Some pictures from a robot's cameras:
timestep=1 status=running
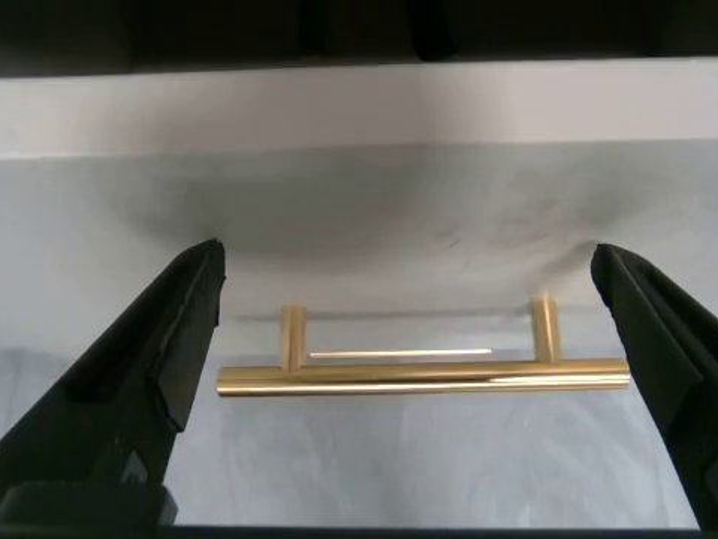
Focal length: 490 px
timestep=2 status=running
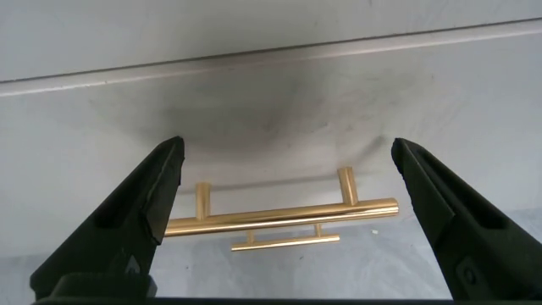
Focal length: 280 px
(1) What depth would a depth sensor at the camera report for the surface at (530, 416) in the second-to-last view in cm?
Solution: 61.0 cm, roughly.
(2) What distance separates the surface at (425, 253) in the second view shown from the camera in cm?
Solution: Close to 57.5 cm.
